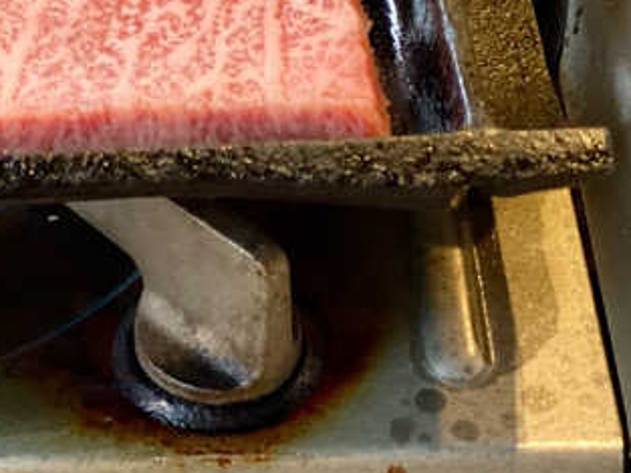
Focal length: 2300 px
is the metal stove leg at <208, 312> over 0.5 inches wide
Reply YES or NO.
YES.
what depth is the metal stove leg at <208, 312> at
15.4 inches.
